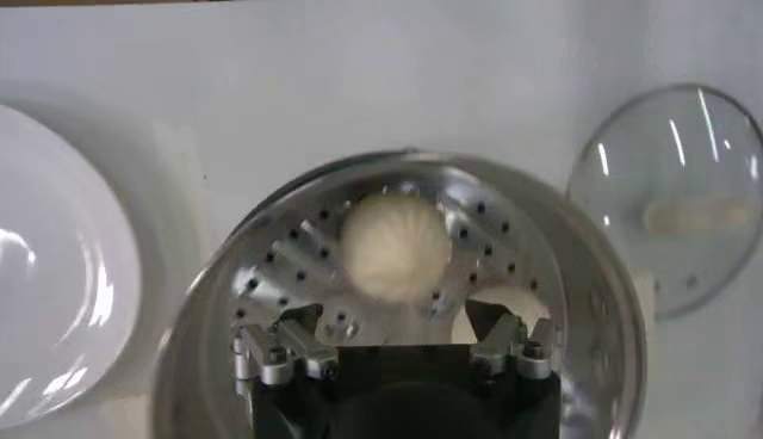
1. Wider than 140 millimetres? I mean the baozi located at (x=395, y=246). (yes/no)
No
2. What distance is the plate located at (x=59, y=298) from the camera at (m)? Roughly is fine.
0.37 metres
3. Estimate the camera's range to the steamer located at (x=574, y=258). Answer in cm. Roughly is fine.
27 centimetres
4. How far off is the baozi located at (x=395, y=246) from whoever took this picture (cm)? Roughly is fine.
24 centimetres
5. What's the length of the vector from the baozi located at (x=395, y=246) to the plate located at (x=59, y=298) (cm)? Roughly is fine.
35 centimetres
